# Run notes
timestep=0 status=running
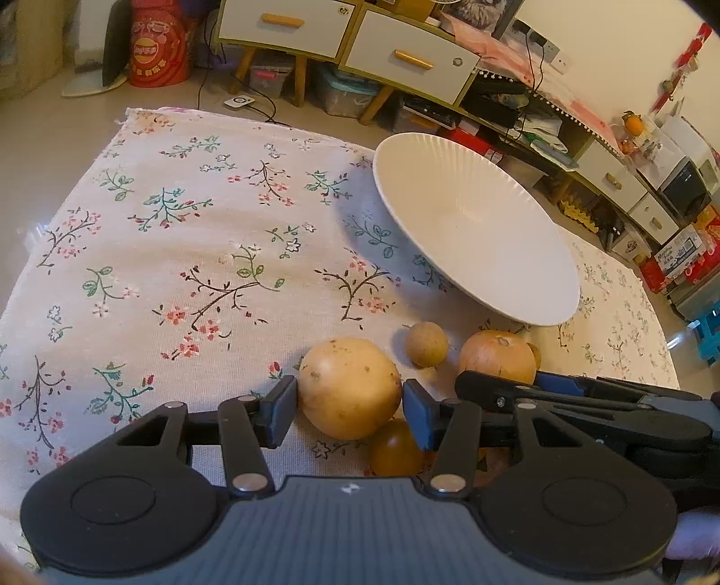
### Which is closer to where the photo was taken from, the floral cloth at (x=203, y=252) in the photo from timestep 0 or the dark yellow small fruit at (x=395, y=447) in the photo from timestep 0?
dark yellow small fruit

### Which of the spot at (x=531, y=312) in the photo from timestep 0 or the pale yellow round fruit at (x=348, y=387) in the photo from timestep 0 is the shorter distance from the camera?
pale yellow round fruit at (x=348, y=387) in the photo from timestep 0

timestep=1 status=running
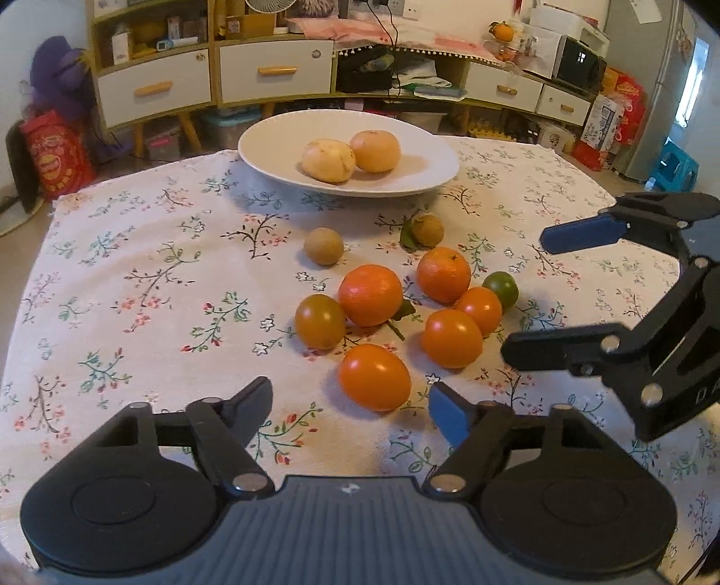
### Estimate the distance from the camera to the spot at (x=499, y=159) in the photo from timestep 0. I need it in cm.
104.9

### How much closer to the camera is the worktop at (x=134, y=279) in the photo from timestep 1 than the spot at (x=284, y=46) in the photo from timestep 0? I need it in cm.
52.9

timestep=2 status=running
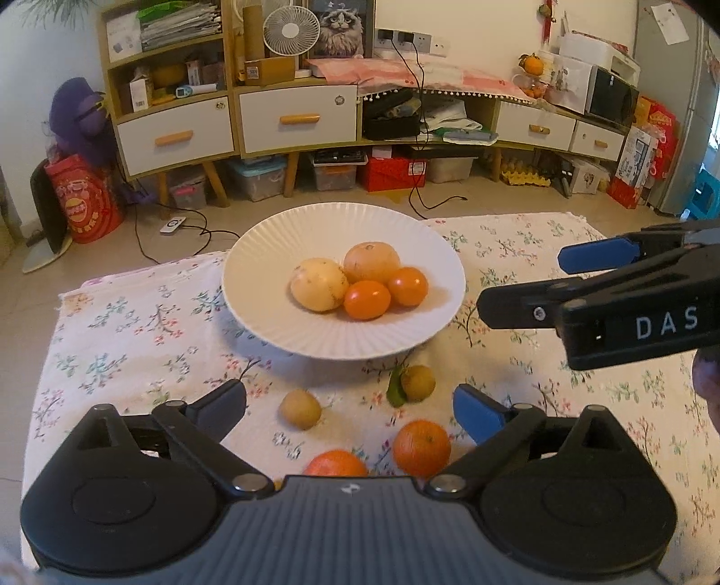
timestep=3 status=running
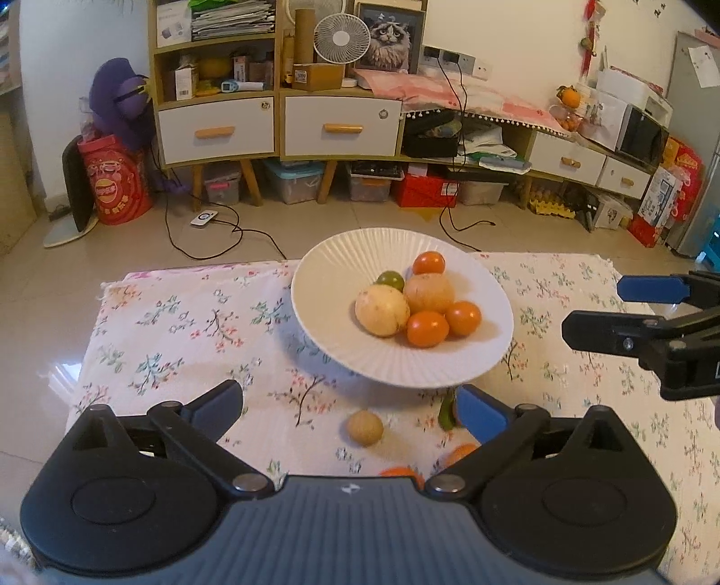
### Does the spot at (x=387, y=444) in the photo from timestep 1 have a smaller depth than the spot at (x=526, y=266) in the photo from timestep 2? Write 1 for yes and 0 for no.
1

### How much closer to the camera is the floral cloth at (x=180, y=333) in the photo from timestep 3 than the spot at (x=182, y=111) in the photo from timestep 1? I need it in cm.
53.5

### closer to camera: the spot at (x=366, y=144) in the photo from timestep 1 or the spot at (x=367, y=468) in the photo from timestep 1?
spot at (x=367, y=468) in the photo from timestep 1

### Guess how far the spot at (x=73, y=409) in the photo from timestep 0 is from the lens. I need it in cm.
11.7

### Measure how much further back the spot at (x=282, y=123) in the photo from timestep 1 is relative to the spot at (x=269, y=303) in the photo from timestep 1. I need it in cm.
11.5

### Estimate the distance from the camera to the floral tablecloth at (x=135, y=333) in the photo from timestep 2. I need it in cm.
26.9

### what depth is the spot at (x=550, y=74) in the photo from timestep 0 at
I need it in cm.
79.7

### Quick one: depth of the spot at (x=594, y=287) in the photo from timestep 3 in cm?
41.3

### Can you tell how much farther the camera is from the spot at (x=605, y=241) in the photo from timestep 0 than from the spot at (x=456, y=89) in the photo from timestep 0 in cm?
42.3

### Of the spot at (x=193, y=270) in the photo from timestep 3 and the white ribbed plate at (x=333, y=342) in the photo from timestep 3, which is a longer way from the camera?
spot at (x=193, y=270) in the photo from timestep 3

